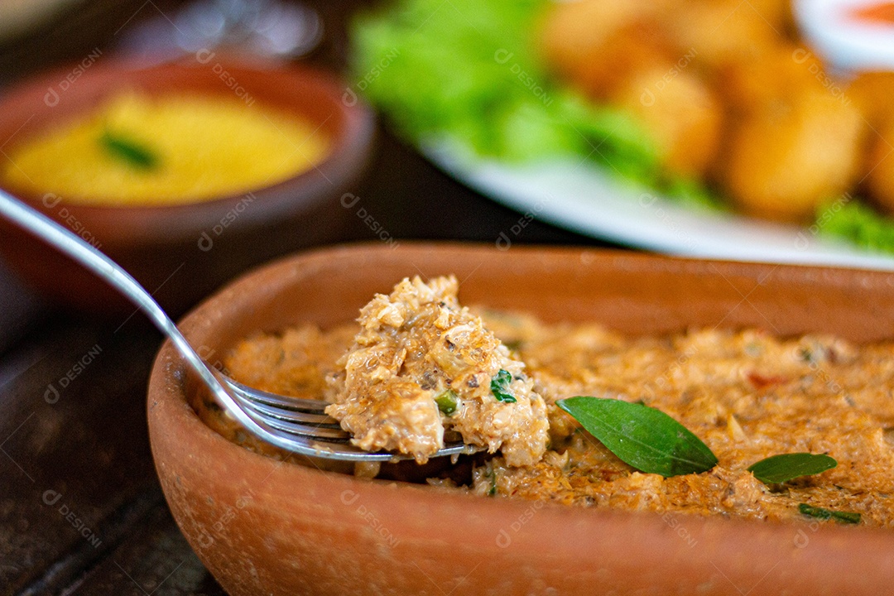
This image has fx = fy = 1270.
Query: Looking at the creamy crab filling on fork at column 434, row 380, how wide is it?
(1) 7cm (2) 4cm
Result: (2)
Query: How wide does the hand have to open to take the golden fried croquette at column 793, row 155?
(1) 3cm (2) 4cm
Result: (2)
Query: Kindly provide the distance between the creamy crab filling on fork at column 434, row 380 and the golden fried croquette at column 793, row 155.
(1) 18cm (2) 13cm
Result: (1)
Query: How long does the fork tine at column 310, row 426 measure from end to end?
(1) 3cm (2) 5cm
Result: (2)
